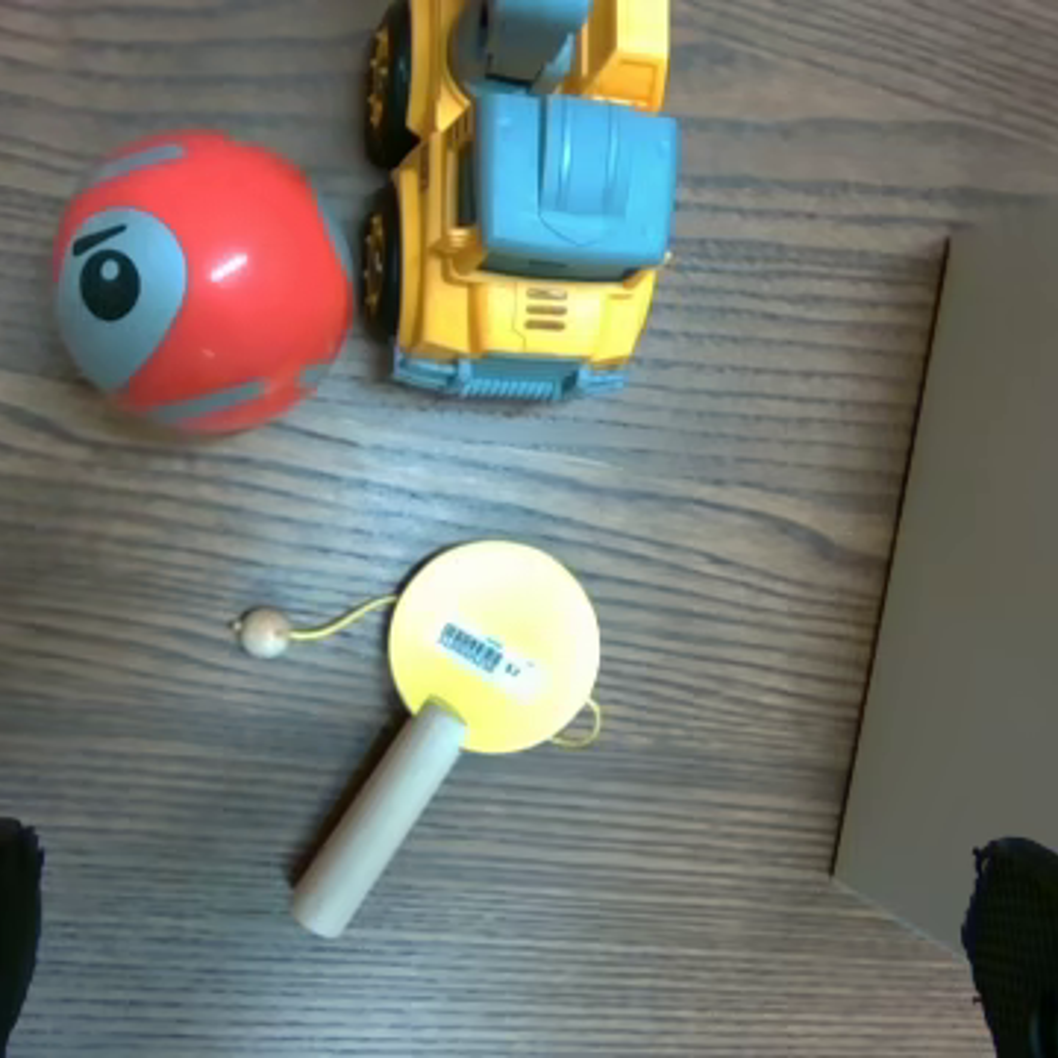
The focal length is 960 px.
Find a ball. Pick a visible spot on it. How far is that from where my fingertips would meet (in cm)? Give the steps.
Where the fingertips would meet: pixel (501, 870), depth ≈ 9.5 cm
Ball: pixel (201, 254), depth ≈ 16.7 cm
Forward = object depth - fingertip depth = 16.7 - 9.5 = 7.2 cm
Right of the fingertips ≈ -5.4 cm
Down from the fingertips ≈ -8.3 cm
Straight-line distance = √(forward² + right² + down²) = √(7.2² + (-5.4)² + (-8.3)²) = 12.2 cm
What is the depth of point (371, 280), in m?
0.226
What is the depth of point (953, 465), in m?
0.258
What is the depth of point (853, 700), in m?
0.272
